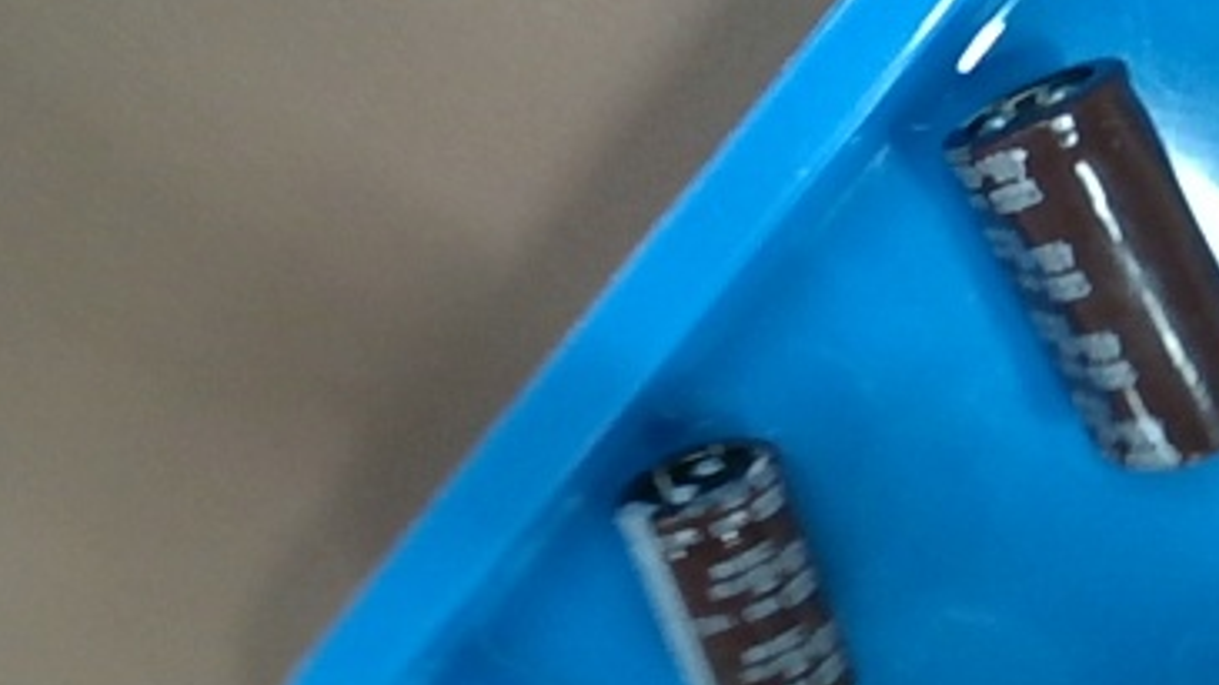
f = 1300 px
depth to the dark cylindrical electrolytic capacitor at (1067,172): 19cm.
